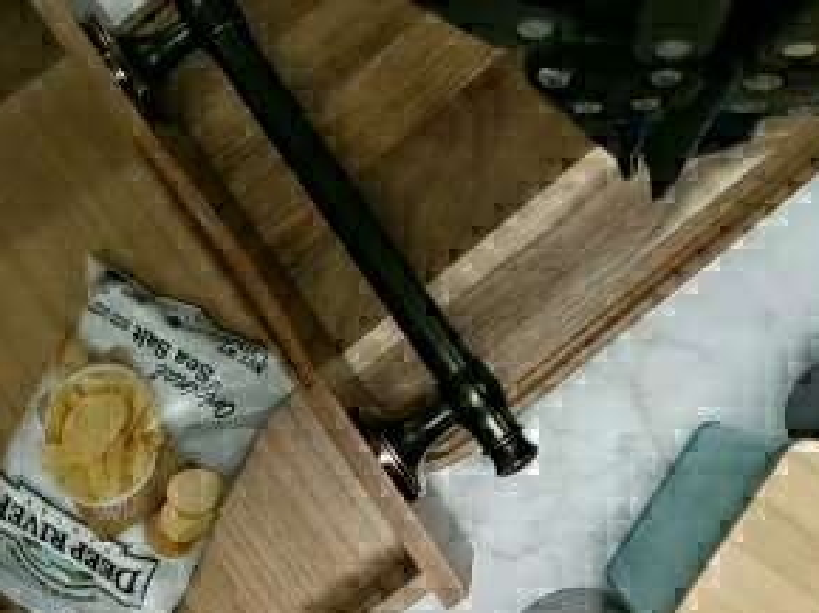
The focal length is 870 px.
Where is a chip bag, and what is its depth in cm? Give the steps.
Position in the image: (159, 394)
Endpoints: (22, 423), (213, 515)
Apparent size = √((213 − 22)² + (515 − 423)²) = 212 px
Actual size ≈ 10.8 cm
Depth = focal length × actual size / apparent size = 870 × 10.8 / 212 = 44.3 cm
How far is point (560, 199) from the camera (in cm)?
49.5
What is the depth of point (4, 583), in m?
0.45
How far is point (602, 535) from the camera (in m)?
0.51
